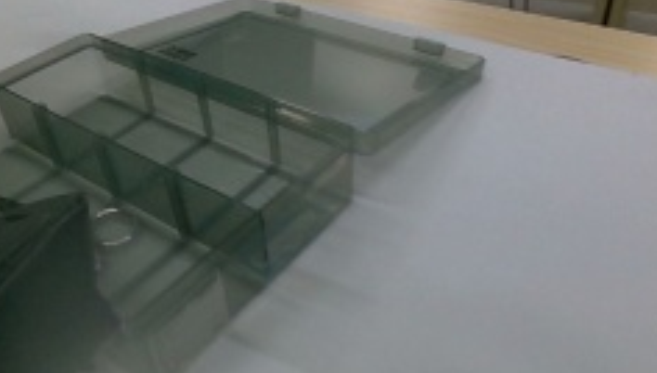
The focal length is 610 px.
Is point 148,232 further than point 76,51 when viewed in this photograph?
No

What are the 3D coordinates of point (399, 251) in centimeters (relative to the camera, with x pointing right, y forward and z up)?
(3.1, 26.3, -2.8)

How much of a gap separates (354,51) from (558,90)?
0.13 metres

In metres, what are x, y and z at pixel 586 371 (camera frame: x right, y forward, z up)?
(0.091, 0.214, -0.065)

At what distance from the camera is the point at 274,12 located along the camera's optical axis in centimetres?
45.4

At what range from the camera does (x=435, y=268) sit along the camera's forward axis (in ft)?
0.83

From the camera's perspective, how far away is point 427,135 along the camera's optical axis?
32.7 cm

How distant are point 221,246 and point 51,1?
392mm

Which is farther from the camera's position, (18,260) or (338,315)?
(338,315)

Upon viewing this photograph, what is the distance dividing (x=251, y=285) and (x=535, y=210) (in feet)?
0.44

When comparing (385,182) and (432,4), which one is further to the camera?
(432,4)

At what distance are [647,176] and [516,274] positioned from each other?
96mm

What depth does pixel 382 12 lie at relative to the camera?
505mm

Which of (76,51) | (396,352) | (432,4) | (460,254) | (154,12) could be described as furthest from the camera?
(432,4)

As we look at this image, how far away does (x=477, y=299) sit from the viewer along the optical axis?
24.1 cm

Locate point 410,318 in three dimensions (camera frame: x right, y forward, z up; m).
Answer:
(0.032, 0.236, -0.051)

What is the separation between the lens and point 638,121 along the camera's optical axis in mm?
327

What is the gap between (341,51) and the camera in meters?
0.40

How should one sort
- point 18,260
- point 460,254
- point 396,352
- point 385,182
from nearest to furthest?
point 18,260
point 396,352
point 460,254
point 385,182

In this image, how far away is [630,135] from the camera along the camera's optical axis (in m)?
0.32

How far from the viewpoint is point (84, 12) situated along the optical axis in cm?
48.4

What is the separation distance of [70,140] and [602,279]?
0.25 m

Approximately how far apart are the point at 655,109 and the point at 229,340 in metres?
0.26
